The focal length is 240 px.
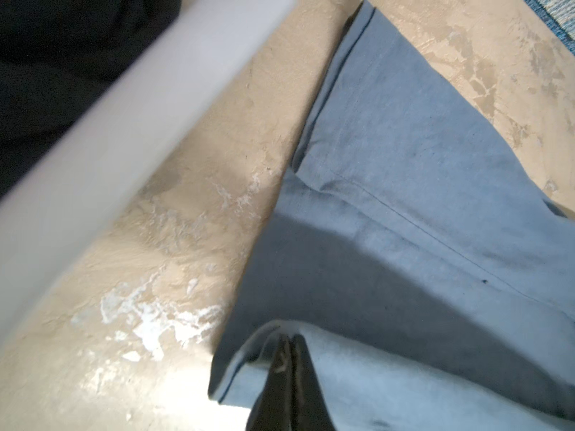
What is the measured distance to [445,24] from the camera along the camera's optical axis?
20.2cm

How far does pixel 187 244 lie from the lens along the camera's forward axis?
0.479ft

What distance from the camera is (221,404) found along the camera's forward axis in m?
0.15

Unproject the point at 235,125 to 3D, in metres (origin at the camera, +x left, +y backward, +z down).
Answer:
(0.033, -0.152, -0.053)

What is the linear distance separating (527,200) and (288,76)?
0.23 meters

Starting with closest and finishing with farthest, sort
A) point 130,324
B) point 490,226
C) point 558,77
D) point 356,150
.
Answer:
point 130,324
point 356,150
point 490,226
point 558,77

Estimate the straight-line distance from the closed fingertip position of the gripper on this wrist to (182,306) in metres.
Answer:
0.08

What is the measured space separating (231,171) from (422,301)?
0.542 ft

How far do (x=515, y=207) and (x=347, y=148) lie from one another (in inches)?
6.74

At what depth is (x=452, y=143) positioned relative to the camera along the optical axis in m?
0.19

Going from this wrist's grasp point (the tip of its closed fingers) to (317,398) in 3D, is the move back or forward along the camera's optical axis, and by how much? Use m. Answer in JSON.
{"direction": "back", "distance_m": 0.031}

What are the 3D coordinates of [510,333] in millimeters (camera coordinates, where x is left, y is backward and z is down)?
(-200, -214, 99)

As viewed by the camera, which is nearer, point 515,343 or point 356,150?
point 356,150

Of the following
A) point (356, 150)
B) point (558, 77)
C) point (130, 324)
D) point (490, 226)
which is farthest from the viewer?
point (558, 77)

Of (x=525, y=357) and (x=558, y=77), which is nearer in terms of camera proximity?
(x=525, y=357)

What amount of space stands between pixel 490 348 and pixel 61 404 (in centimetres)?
30.1

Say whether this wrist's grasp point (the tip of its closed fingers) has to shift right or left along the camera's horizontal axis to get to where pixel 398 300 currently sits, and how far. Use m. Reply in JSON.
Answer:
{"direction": "right", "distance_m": 0.079}

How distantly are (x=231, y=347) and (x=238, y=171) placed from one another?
10.2 cm

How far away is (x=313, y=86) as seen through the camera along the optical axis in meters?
0.17

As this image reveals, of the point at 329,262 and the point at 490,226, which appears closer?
the point at 329,262

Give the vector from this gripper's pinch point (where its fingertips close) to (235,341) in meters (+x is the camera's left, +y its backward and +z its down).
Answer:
(0.033, -0.057, 0.025)

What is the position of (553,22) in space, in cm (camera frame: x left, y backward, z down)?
(-31.0, -26.9, -21.0)

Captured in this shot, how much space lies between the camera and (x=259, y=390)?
147 mm

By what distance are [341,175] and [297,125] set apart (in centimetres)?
4.4

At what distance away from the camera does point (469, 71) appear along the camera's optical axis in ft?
0.70

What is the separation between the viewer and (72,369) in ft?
0.43

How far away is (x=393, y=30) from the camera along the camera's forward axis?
0.547 ft
